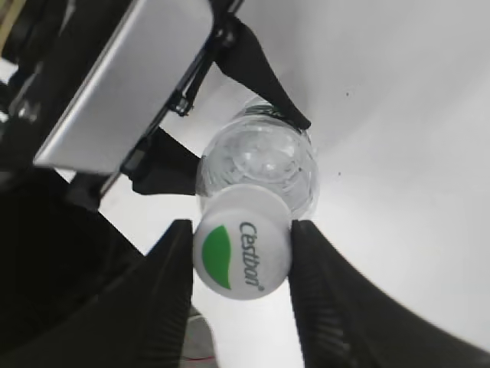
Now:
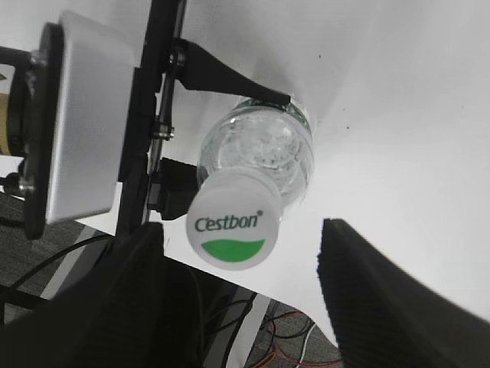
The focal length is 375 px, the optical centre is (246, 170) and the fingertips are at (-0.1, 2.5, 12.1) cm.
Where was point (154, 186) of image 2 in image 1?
[138, 152]
